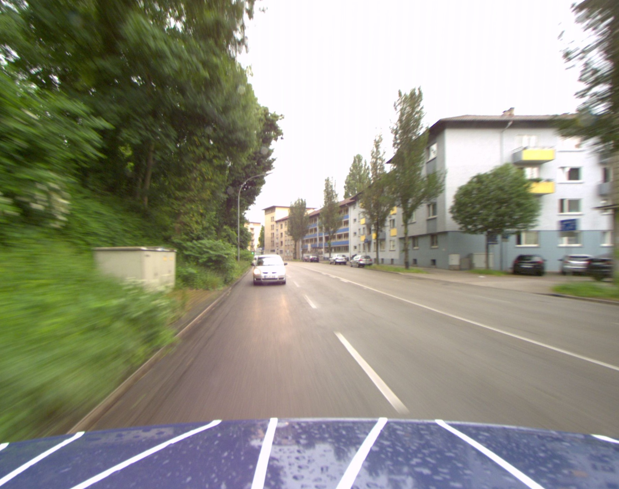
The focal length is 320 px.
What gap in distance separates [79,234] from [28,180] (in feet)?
13.2

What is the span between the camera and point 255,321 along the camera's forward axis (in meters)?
7.89

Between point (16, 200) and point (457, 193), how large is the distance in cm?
2546

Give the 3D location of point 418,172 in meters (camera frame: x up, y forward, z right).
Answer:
(5.88, 28.25, 8.87)

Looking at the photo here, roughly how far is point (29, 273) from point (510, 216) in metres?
27.2

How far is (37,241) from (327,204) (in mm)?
50881

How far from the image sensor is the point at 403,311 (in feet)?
28.2

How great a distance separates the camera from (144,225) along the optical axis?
16762 millimetres

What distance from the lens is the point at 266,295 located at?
12.9 metres

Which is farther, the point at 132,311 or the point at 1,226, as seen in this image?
the point at 1,226

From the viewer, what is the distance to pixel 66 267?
20.7ft

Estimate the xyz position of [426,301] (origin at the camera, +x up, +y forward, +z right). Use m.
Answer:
(-1.73, 10.04, 3.42)

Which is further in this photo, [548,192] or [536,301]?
[548,192]

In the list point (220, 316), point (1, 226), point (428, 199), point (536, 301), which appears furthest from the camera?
point (428, 199)

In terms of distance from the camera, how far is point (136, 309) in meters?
4.83

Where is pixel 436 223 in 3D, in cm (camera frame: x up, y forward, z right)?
(179, 3055, 1122)

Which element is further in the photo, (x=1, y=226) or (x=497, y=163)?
(x=497, y=163)

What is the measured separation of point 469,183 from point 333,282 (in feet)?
47.6

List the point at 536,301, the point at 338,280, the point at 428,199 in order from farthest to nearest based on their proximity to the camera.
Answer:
the point at 428,199 > the point at 338,280 > the point at 536,301

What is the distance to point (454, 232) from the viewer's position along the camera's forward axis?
2874 centimetres

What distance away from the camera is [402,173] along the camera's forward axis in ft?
85.4

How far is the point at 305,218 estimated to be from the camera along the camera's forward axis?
7912cm

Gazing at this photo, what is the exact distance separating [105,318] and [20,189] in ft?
12.9
